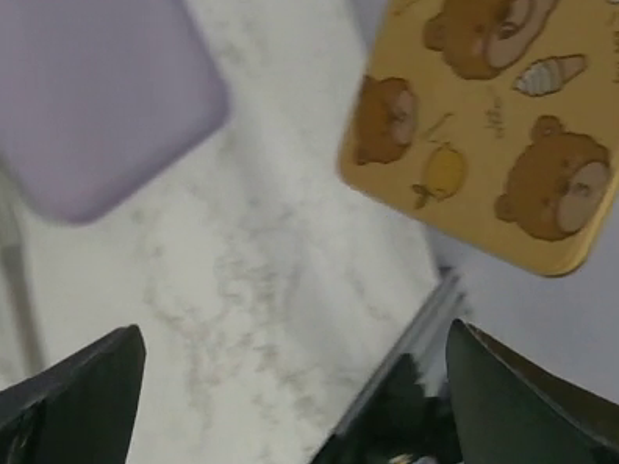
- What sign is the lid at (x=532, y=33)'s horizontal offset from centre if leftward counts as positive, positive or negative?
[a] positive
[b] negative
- b
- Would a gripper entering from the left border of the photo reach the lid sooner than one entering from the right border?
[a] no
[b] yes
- a
